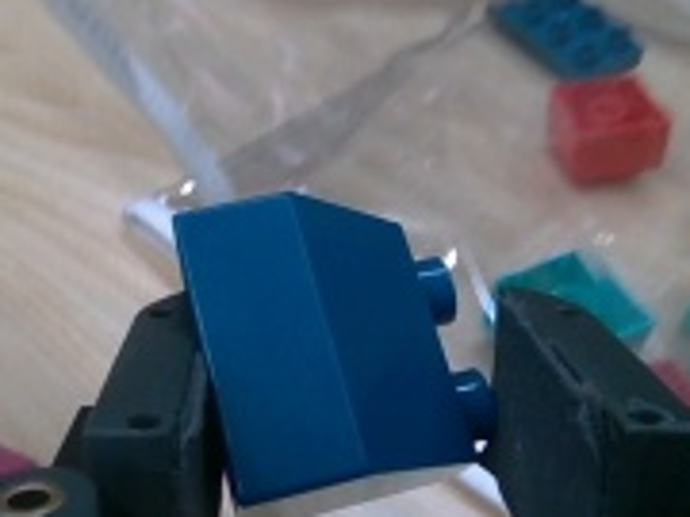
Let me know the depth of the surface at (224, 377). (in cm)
8.7
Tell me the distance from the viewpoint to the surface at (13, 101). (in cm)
31.5
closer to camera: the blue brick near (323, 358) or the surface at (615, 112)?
blue brick near (323, 358)
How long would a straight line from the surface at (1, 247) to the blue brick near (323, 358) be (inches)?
8.1
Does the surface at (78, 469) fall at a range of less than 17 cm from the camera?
Yep
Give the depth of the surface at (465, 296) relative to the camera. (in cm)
25.8
